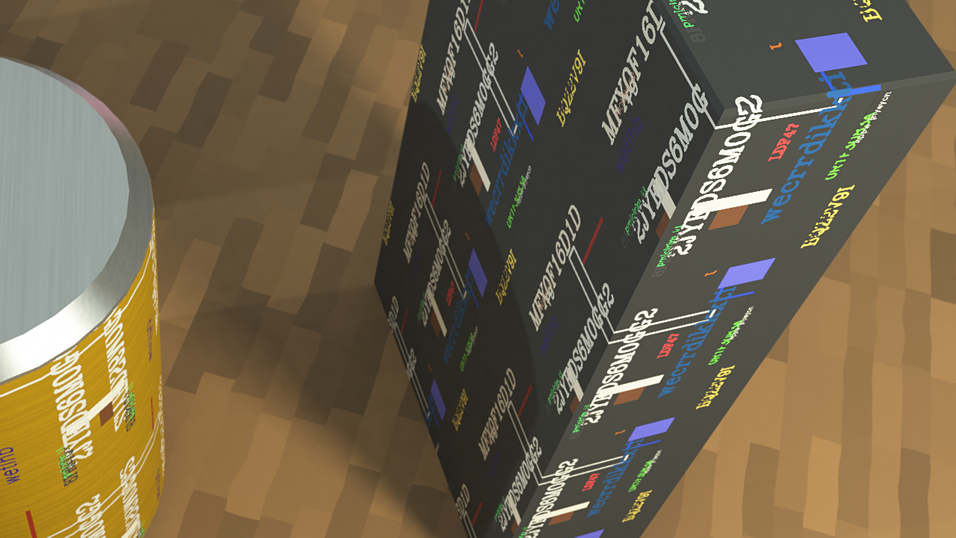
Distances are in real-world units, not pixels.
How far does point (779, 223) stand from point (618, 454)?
0.257 ft

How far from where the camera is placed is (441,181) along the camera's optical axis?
284 millimetres

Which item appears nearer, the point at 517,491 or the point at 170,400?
the point at 517,491

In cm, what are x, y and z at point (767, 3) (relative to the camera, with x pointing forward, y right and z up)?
(18.5, 4.2, 3.8)

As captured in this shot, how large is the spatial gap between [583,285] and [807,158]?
0.162 feet

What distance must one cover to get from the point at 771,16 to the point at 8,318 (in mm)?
127

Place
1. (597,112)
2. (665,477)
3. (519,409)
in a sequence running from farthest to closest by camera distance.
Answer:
(665,477), (519,409), (597,112)

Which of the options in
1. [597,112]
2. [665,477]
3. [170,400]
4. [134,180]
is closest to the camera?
[597,112]

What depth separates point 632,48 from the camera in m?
0.190

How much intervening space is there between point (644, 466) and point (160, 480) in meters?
0.112

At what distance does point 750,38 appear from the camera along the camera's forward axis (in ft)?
0.592

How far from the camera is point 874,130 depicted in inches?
7.43

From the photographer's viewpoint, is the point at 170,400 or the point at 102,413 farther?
the point at 170,400

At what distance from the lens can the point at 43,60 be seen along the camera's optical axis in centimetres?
38.0

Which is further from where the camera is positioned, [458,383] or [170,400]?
[170,400]

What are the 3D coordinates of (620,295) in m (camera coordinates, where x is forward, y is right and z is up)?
(0.210, 0.023, -0.004)

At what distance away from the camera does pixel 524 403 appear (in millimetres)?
261

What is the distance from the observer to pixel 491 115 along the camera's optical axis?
24.9cm

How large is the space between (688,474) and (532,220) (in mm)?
126

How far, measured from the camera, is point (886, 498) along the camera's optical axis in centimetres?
34.5

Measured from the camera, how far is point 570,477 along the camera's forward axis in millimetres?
265

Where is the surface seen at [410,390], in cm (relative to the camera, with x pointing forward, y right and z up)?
(33.8, -1.8, -3.2)

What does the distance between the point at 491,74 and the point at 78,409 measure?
97mm
